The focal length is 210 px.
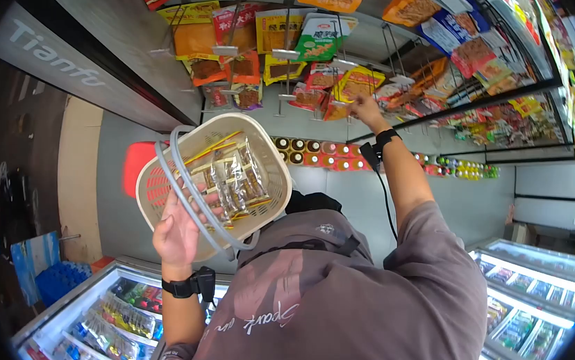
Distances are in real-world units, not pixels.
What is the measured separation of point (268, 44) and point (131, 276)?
165.8 centimetres

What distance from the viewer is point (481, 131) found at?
124.4 cm

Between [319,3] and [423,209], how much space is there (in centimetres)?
52.5

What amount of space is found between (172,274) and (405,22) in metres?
0.861

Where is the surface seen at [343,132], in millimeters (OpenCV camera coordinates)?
(348, -291, 1272)

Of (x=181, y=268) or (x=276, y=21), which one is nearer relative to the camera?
(x=181, y=268)

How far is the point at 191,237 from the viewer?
34.5cm

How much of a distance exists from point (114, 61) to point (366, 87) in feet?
3.312

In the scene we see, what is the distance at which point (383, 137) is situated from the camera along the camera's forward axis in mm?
453

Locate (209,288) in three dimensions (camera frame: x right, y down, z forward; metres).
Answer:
(-0.143, 0.201, 0.338)

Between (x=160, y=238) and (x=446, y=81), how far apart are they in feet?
3.647

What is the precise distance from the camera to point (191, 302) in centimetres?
31.8

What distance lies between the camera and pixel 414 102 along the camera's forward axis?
1.035 metres

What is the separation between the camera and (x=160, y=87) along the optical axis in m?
0.591

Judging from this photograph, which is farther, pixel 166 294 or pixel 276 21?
pixel 276 21

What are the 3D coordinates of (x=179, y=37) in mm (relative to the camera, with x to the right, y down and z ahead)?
(-395, -508, 569)

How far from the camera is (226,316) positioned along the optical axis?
0.268m

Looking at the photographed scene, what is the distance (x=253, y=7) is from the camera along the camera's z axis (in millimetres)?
479

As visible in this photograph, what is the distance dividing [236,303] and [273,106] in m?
1.110

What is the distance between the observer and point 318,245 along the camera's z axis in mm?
403
